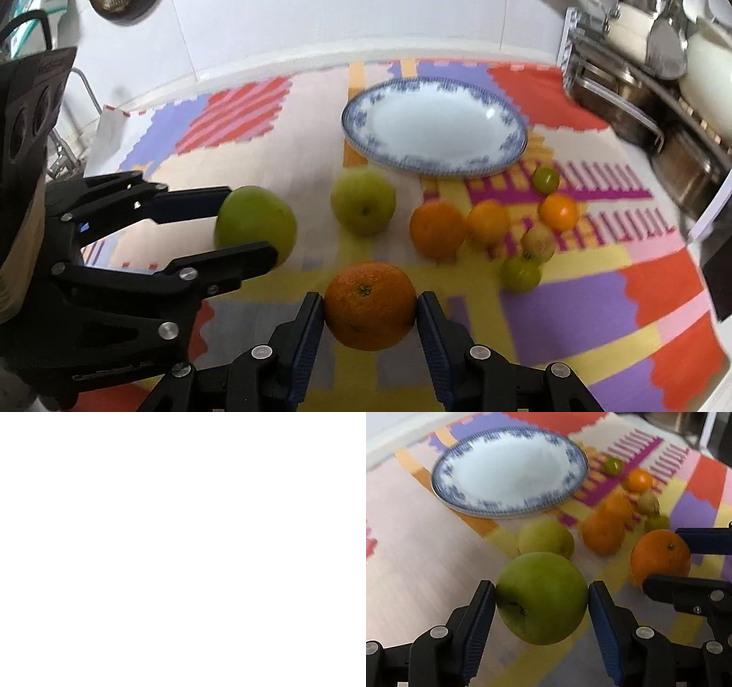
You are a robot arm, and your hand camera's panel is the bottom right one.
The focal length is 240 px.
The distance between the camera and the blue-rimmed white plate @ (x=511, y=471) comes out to 13.1 inches.
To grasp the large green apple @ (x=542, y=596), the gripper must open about 1.8 inches.
